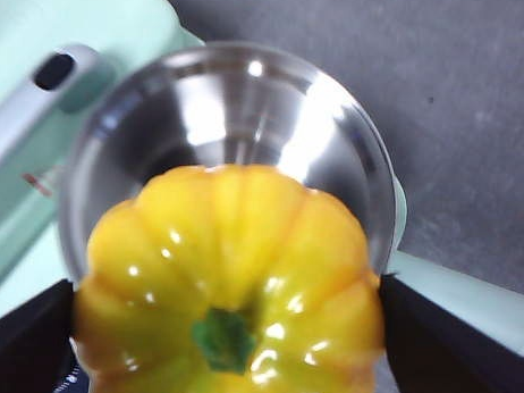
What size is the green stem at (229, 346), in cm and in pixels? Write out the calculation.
True size ≈ 1.3 cm
Edges: (207, 311), (244, 371)
Size in pixels = √((244 - 207)² + (371 - 311)²) = 70 px
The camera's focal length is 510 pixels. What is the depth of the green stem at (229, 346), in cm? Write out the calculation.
Depth = focal length × true size / size in pixels = 510 × 1.3 / 70 = 9.5 cm
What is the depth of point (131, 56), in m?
0.31
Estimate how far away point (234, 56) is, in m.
0.25
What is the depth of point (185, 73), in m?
0.26
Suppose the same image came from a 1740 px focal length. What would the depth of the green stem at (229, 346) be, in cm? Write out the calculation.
Depth = focal length × true size / size in pixels = 1740 × 1.3 / 70 = 32.3 cm
